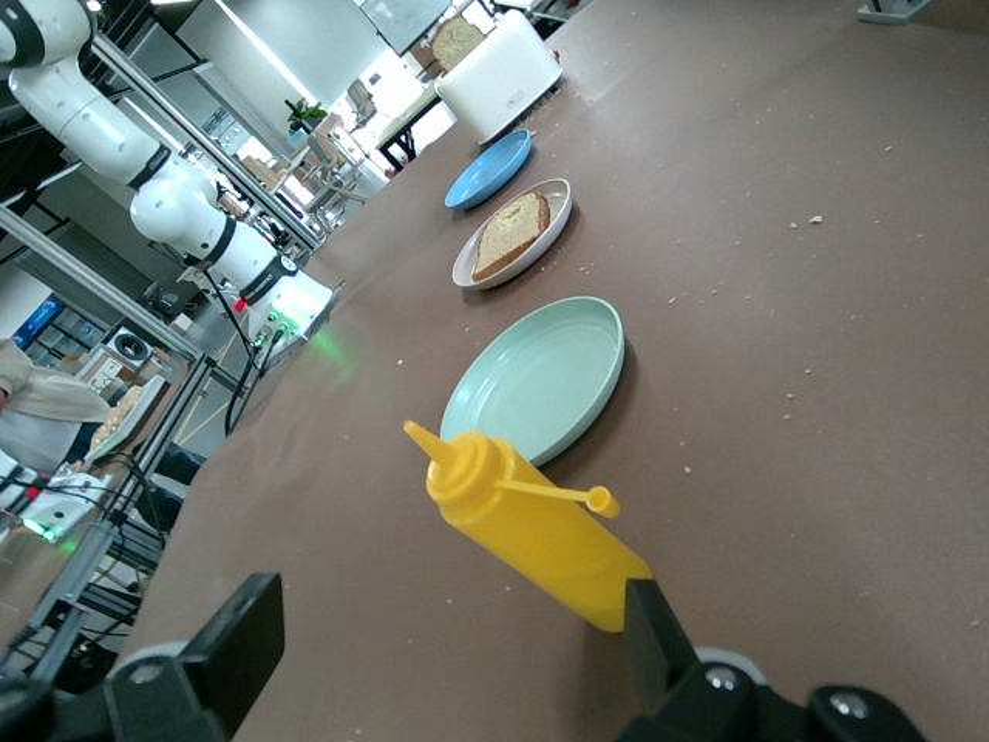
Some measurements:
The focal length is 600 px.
(1) Guess how far the yellow squeeze bottle located at (492, 495) is from the lens. Use cm. Tell me briefly.
Solution: Somewhere near 26.9 cm.
(2) Q: how far are the fingertips from the plate located at (536, 387)? Use cm. Tell me briefly.
Solution: It's 39.3 cm.
(3) Could you tell me how far to the left or right the yellow squeeze bottle located at (492, 495) is from the fingers? Use cm. Tell me briefly.
Solution: Something like 0.9 cm to the right.
